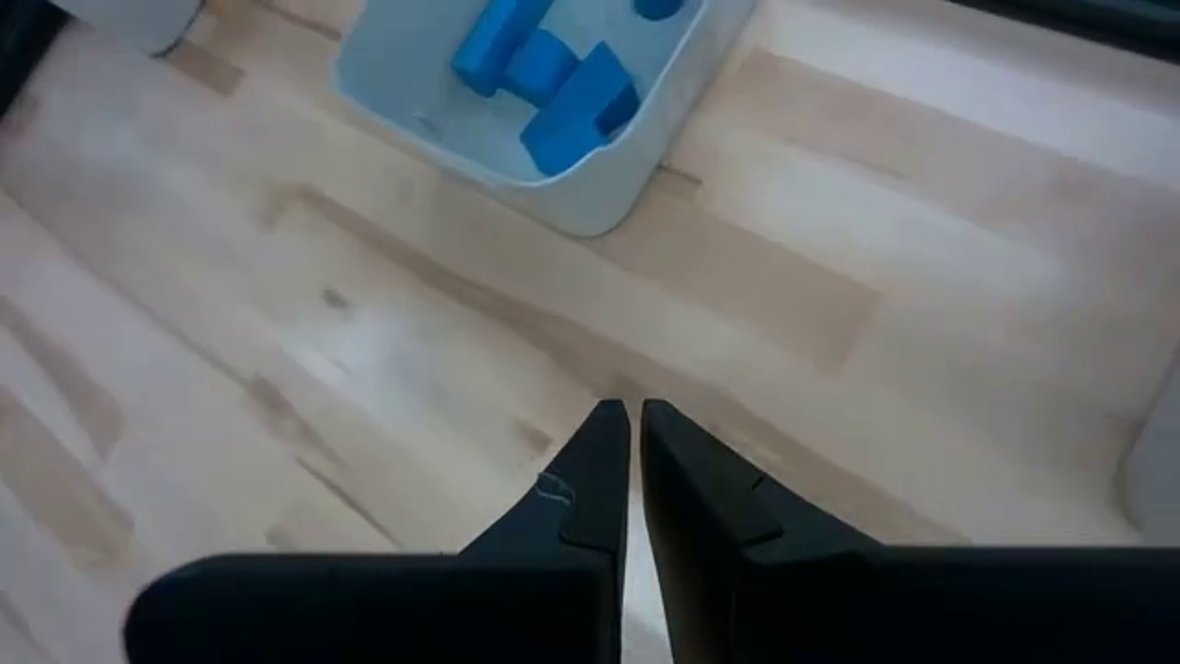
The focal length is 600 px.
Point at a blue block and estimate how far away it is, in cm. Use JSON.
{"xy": [542, 63], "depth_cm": 31.0}
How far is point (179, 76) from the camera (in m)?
0.42
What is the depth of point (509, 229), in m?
0.32
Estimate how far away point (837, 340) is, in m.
0.26
